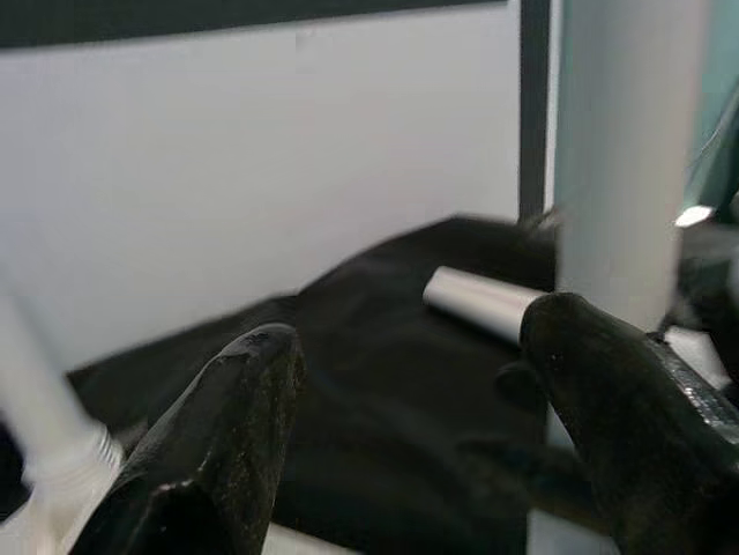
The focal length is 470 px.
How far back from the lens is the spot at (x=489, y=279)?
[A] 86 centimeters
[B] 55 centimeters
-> [B]
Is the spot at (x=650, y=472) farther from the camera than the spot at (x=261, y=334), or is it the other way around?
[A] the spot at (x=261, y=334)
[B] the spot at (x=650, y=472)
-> [A]
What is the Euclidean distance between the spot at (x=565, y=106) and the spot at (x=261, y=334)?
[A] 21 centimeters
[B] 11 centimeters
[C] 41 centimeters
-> [B]
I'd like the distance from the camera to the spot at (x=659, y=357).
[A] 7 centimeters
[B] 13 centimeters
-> [A]
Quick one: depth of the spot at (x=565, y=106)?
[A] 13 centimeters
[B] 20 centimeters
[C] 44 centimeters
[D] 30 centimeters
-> [A]
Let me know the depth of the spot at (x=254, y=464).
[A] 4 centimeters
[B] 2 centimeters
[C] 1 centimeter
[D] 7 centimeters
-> [D]
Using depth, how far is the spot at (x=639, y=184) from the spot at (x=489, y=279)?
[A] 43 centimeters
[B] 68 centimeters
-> [A]
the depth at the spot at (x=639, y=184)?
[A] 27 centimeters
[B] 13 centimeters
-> [B]
